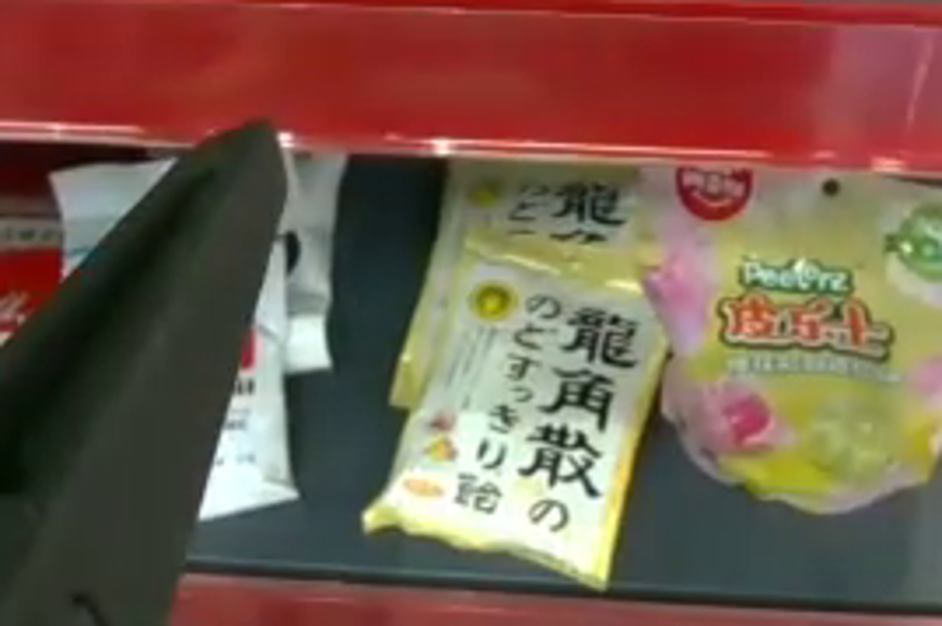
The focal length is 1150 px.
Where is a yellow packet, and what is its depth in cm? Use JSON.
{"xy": [520, 438], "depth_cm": 60.7}
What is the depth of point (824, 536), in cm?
59.5
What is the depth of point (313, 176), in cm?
71.5
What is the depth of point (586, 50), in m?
0.253
